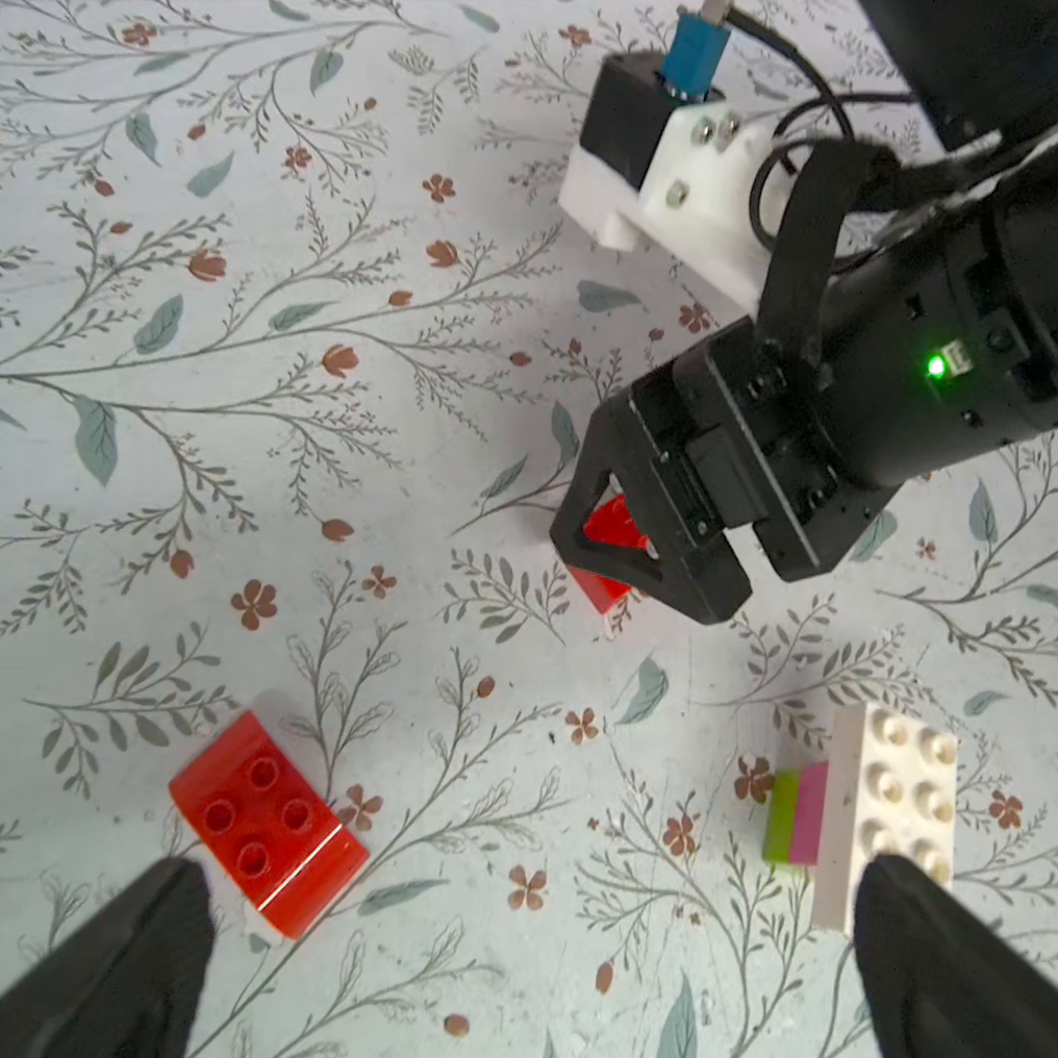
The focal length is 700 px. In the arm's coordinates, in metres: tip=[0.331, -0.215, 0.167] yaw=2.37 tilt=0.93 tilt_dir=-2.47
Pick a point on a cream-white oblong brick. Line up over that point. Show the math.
Cream-white oblong brick: at (892, 808)
Spot straight below the gripper: (473, 876)
Error right in the picture: about 0.123 m
Error up in the picture: about 0.017 m
Picture right, in the arm's axes = (cos(yaw), sin(yaw)) = (cos(2.37), sin(2.37)) = (-0.717, 0.697)
Picture up, in the arm's axes = (-sin(yaw), cos(yaw)) = (-0.697, -0.717)
Move = error right * picture right + error up * picture up = 0.123 * (-0.717, 0.697) + 0.017 * (-0.697, -0.717) = (-0.100, 0.074) m
New position = tip + move = (0.331, -0.215) + (-0.100, 0.074) = (0.231, -0.141) m
Distance to move = sqrt((-0.100)^2 + 0.074^2) = 0.124 m
Lined up before moving (within 0.02 m)? 0.124 >= 0.02, so no
